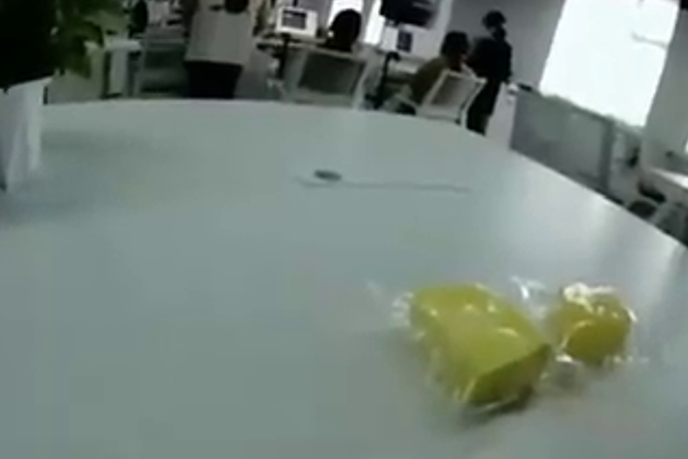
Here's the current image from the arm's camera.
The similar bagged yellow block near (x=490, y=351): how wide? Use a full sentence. Measured across, the similar bagged yellow block near (x=490, y=351) comes to 3.9 inches.
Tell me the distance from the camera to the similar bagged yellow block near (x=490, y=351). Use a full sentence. The similar bagged yellow block near (x=490, y=351) is at a depth of 11.2 inches.
